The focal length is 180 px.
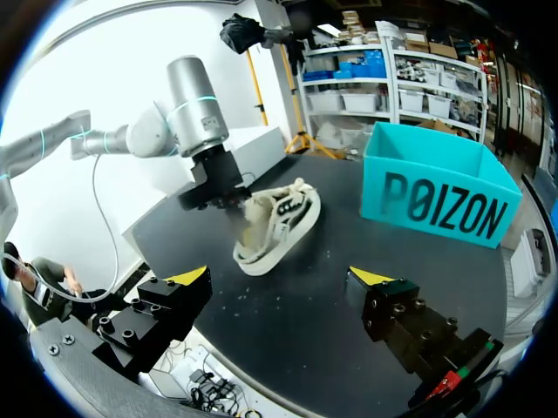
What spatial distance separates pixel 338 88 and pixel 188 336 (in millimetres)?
2916

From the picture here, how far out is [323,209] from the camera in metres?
0.454

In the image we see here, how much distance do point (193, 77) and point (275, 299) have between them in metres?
0.407

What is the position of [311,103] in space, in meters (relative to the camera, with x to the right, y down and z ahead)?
(0.410, -1.366, 2.124)

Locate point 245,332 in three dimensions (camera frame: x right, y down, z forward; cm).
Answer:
(-5.8, 20.7, 25.0)

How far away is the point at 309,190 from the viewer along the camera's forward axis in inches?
16.84

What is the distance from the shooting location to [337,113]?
2006mm

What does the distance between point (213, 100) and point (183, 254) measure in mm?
377

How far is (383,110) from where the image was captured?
5.571 ft

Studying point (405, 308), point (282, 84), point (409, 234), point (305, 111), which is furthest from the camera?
point (305, 111)

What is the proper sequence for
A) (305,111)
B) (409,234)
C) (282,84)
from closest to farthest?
(409,234) < (282,84) < (305,111)

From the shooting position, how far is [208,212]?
21.91 inches

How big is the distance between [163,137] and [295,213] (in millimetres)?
301

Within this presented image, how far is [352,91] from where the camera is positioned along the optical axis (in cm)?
175.6

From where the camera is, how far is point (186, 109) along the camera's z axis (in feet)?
0.764

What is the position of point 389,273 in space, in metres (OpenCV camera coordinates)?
(0.196, 0.120, 0.274)

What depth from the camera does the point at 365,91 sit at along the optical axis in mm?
1669

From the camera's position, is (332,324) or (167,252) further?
(167,252)

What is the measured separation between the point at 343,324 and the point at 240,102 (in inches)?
89.27

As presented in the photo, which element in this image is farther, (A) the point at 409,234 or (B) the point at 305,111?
(B) the point at 305,111

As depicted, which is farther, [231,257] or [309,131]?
[309,131]

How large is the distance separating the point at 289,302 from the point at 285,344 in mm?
76

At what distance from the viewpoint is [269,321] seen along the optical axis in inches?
10.22
